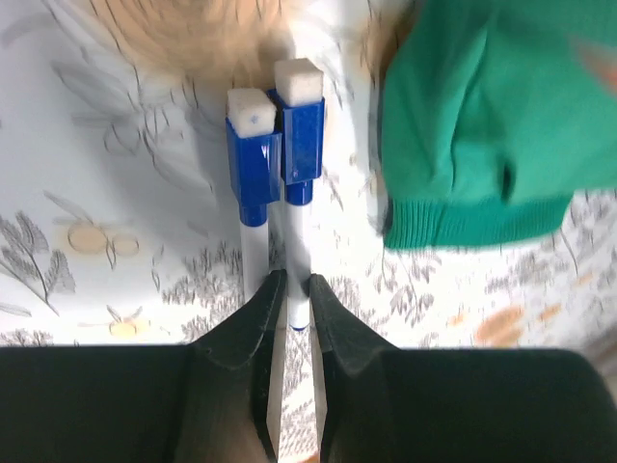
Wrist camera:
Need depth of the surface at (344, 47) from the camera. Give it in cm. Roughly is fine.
10 cm
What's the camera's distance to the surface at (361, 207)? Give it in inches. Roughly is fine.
6 in
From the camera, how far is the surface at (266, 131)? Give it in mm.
93 mm
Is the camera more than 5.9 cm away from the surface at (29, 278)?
Yes
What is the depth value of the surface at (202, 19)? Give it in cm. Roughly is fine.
9 cm
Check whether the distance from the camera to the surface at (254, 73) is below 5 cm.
No
